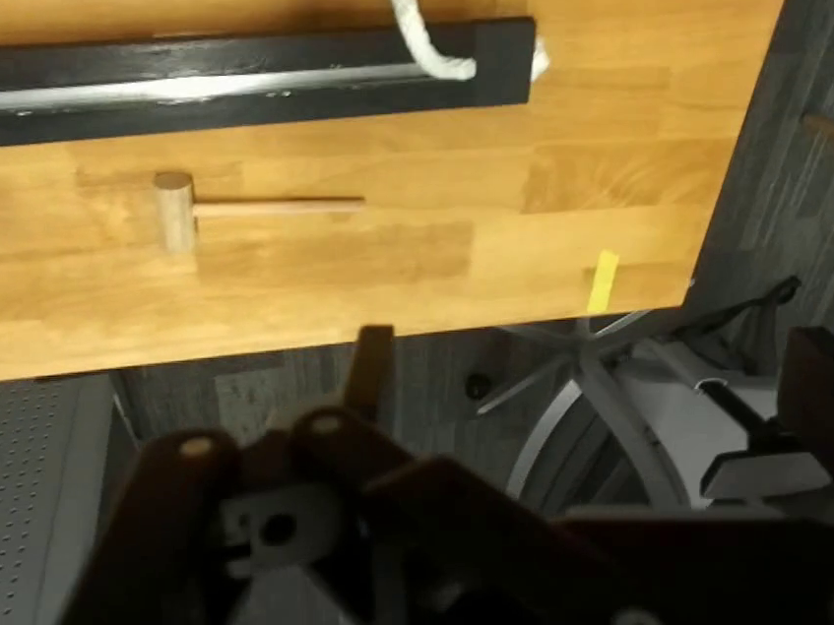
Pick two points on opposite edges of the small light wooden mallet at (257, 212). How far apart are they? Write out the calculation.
True span: about 16.8 cm
Opposite edges: (158, 212), (352, 212)
Apparent span = 352 - 158 = 194 px
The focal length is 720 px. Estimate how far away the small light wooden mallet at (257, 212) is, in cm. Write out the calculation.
Distance = focal length * true span / apparent span = 720 * 16.8 / 194 = 62.4 cm
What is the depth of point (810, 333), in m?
0.15
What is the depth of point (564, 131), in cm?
68.5
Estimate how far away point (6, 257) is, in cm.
61.9
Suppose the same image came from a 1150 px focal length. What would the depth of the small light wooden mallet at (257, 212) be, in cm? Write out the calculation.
Distance = focal length * true span / apparent span = 1150 * 16.8 / 194 = 99.6 cm
